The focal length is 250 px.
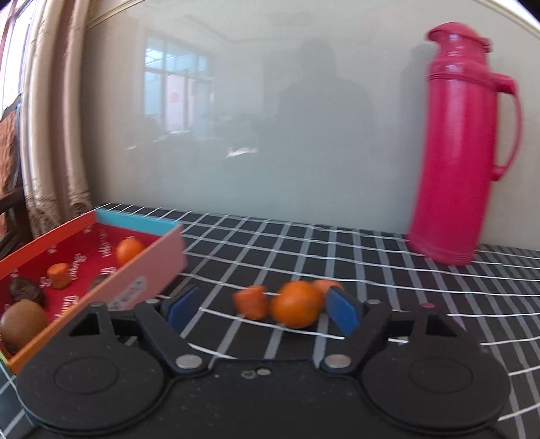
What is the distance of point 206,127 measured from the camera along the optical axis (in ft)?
1.474

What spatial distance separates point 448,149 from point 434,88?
0.303 feet

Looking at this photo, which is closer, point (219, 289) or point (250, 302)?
point (250, 302)

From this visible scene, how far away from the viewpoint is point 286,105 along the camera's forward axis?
40.3cm

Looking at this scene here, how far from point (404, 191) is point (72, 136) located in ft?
2.406

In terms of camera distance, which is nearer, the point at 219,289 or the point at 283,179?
the point at 219,289

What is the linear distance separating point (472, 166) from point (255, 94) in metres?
0.366

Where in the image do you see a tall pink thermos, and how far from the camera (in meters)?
(463, 141), 0.254 meters

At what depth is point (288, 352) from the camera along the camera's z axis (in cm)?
17.8

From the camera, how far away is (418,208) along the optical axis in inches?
13.48

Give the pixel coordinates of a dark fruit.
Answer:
(26, 291)

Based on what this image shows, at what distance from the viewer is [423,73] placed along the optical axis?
0.319 m

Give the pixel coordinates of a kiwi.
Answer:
(22, 322)

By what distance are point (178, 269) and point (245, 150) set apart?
26.1cm

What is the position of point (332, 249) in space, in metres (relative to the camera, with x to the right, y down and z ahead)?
(0.087, 0.041, 0.341)

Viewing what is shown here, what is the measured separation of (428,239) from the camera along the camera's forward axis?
31.9 centimetres

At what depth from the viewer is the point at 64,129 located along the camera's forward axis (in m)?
0.435

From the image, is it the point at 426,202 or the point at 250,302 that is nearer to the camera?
the point at 250,302

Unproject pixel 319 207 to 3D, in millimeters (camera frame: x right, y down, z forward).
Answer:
(89, -21, 447)

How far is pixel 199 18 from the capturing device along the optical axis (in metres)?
0.371
